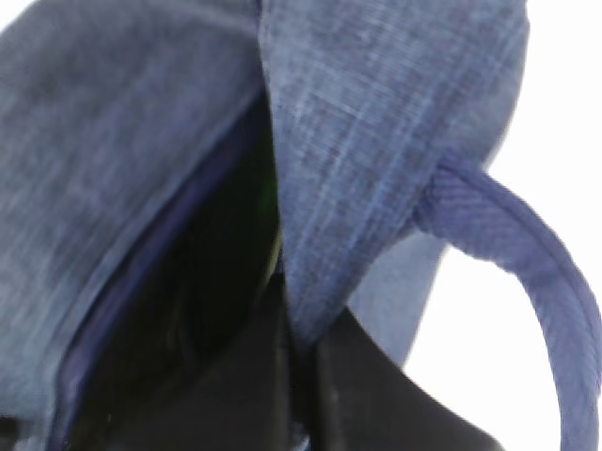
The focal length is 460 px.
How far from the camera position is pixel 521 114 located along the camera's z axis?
0.256 metres

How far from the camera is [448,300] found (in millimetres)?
276

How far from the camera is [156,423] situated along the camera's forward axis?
2.43 inches

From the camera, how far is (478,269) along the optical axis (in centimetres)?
26.8

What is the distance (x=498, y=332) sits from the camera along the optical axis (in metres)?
0.264

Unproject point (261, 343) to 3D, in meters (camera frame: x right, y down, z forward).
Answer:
(-0.008, 0.025, 0.086)

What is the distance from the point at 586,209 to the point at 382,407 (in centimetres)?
22.7

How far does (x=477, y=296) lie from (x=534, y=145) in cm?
9.1

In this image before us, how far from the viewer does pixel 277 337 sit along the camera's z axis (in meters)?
0.087

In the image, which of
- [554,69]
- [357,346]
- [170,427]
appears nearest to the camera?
[170,427]

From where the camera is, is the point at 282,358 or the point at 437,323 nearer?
the point at 282,358

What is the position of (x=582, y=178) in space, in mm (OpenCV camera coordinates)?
(147, -15, 244)

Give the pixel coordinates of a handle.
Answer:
(527,244)

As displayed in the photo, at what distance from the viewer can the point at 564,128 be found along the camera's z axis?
0.809ft

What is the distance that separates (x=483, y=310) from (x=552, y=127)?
108mm

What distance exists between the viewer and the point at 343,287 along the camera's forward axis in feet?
0.315

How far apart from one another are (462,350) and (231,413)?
24.0 centimetres

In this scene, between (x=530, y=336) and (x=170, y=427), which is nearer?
(x=170, y=427)
